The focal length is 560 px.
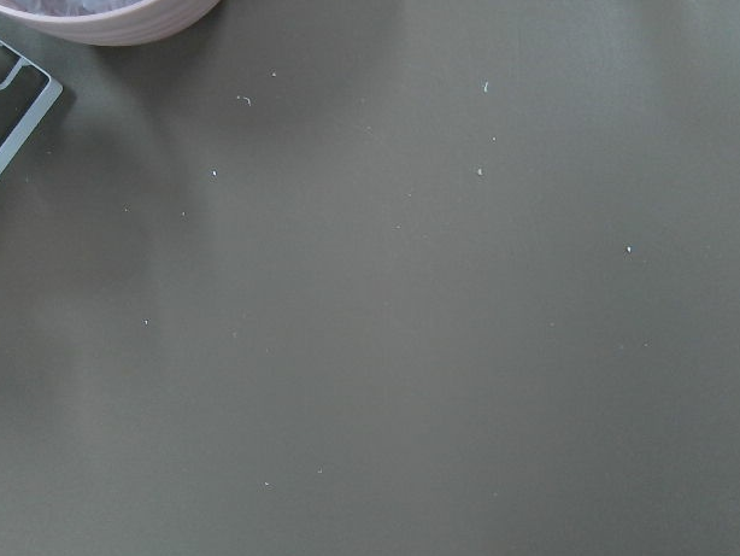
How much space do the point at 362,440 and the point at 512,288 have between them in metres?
0.142

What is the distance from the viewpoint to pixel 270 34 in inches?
15.17

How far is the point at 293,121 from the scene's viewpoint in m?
0.382

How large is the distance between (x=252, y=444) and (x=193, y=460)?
0.131ft

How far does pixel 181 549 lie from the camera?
364 mm

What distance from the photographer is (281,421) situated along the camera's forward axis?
369 millimetres

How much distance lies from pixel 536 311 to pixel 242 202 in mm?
210

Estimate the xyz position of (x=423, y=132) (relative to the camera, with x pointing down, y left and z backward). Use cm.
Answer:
(-9.9, -3.6, -38.1)

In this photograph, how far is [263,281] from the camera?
0.375 meters

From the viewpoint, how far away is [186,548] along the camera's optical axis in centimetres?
36.4

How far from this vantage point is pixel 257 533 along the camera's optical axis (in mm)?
364

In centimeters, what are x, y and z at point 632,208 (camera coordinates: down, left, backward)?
(-4.7, -17.7, -37.8)

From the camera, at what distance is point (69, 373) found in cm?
37.1

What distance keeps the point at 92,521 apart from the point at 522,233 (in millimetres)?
342

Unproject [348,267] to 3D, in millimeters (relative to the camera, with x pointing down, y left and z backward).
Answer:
(-7, 14, -376)

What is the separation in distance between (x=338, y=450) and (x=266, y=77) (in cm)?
25.5

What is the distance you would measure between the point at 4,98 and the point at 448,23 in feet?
0.966

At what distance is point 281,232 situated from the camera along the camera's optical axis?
37.7 centimetres
